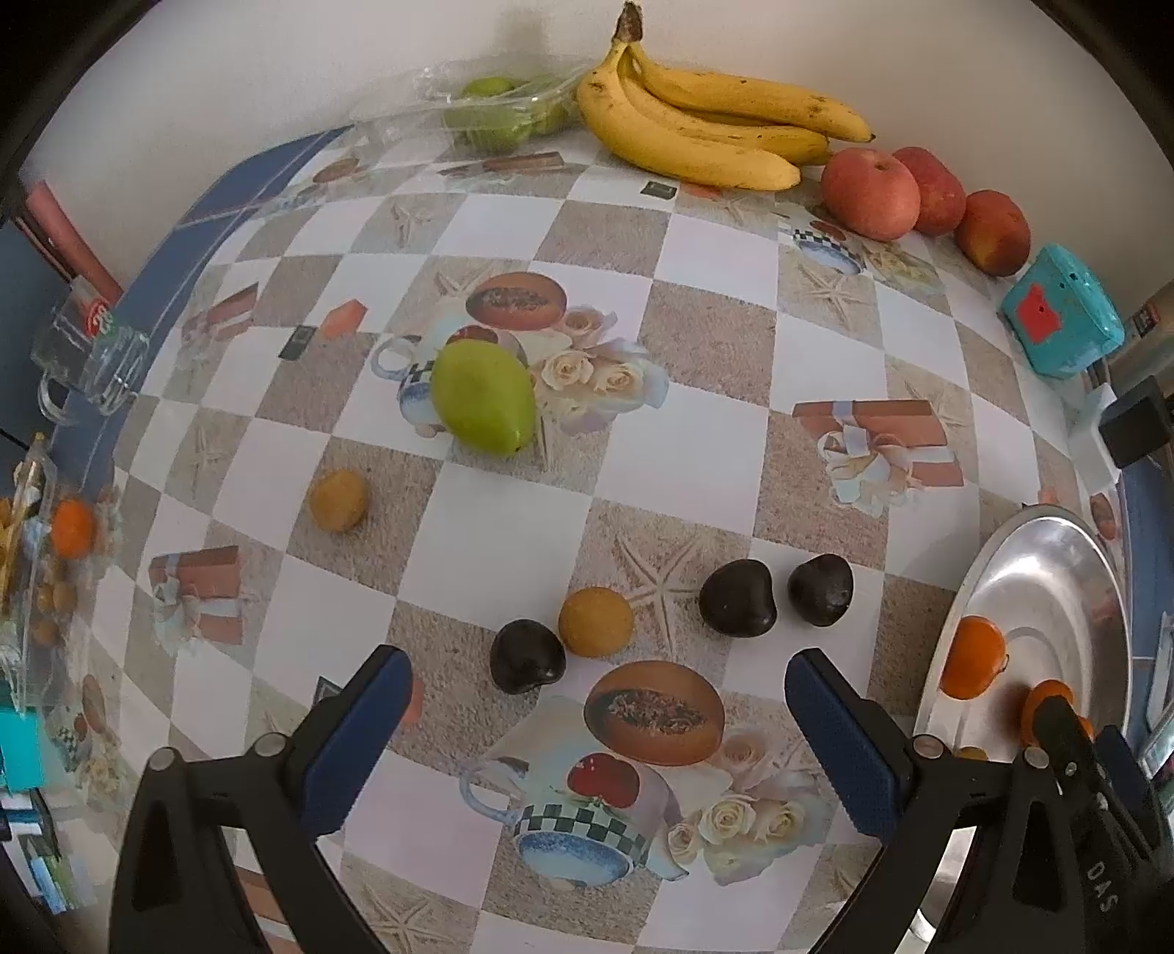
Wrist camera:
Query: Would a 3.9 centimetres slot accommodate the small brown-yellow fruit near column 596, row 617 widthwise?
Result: yep
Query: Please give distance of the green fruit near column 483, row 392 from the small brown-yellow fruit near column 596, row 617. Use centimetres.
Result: 9.0 centimetres
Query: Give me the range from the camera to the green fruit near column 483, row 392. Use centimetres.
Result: 15.8 centimetres
